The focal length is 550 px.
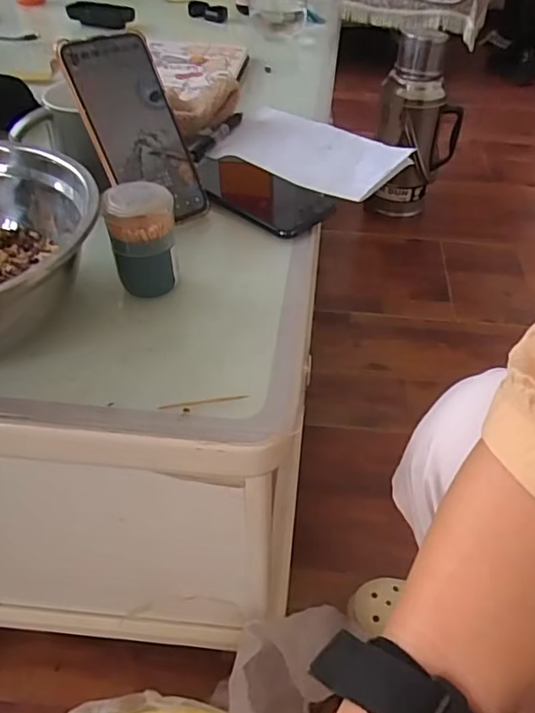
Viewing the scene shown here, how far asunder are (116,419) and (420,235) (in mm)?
1122

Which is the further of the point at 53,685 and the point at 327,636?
the point at 53,685

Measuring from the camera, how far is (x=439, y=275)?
1.205m

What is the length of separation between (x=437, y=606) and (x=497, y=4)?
8.489 feet

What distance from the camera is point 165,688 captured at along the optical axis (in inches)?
24.96

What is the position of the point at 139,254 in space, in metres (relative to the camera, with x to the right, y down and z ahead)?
(-0.090, -0.073, 0.391)

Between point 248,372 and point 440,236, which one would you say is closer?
point 248,372

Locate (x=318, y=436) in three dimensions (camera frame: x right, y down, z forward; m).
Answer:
(0.084, 0.131, 0.888)

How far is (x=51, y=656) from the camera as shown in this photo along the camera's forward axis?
0.670 meters

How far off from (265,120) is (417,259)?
0.683 meters

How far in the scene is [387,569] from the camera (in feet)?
2.493

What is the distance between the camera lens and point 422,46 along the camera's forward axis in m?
1.090

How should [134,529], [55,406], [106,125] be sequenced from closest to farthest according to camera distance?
[55,406] < [106,125] < [134,529]

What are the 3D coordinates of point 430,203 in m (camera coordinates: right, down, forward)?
(0.410, -0.383, 1.349)

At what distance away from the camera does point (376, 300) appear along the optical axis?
1139 mm

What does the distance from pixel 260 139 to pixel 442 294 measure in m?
0.671

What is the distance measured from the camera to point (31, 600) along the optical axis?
0.600m

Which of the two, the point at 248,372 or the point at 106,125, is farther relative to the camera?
the point at 106,125

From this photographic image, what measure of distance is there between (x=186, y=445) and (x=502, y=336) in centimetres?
89.8

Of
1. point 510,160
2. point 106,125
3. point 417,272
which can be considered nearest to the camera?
point 106,125

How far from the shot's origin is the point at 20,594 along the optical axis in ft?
1.975

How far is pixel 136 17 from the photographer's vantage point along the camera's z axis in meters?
0.973

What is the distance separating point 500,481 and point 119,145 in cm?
39.2
